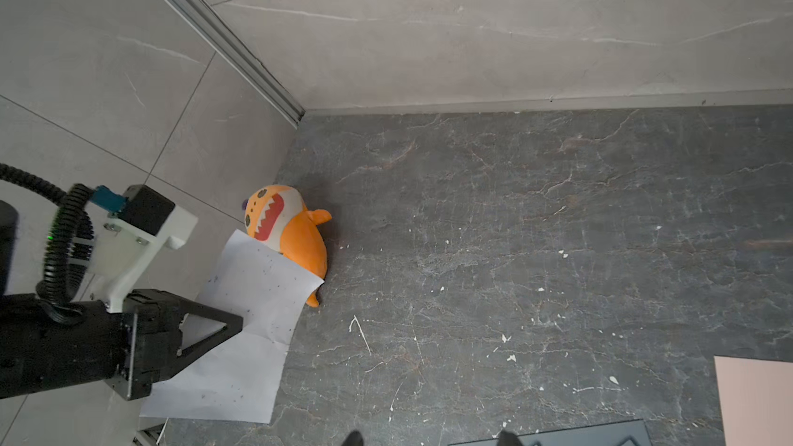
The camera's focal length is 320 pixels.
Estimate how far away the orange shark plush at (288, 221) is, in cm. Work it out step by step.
Actual span ≈ 15.0 cm
Edges: (249, 198), (323, 242)
Apparent span = √((323 - 249)² + (242 - 198)²) = 86 px
Distance = focal length · actual span / apparent span = 320 · 15.0 / 86 = 55.8 cm
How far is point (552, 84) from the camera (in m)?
0.485
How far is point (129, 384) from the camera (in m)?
0.237
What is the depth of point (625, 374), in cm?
34.6
